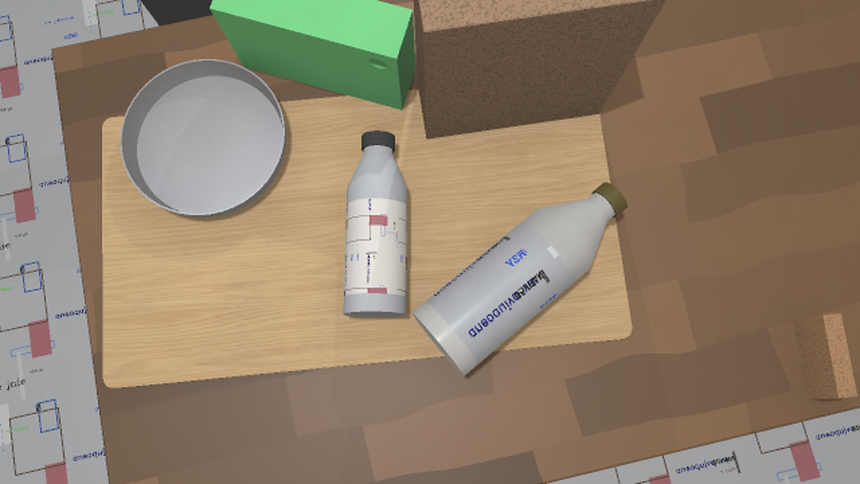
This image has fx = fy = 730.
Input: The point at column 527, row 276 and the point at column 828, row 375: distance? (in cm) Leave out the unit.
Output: 26.4
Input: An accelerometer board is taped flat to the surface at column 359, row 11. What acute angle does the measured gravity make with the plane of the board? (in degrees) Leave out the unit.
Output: 90
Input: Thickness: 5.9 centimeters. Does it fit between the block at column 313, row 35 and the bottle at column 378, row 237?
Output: No
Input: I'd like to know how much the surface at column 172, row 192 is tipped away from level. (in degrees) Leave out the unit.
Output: 0
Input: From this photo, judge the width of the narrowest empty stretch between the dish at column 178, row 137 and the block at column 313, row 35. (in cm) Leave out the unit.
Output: 0.9
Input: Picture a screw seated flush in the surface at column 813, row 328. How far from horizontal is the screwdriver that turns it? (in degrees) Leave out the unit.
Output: 0
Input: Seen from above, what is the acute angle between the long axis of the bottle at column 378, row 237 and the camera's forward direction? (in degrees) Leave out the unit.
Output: 1
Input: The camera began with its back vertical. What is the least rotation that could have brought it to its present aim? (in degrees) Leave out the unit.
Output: 78
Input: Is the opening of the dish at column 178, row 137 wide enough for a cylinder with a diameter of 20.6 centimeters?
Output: No
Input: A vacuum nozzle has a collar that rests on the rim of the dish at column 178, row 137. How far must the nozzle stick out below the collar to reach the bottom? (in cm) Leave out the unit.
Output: 2.5
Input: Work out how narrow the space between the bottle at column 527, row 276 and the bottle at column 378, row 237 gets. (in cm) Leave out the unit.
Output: 0.6
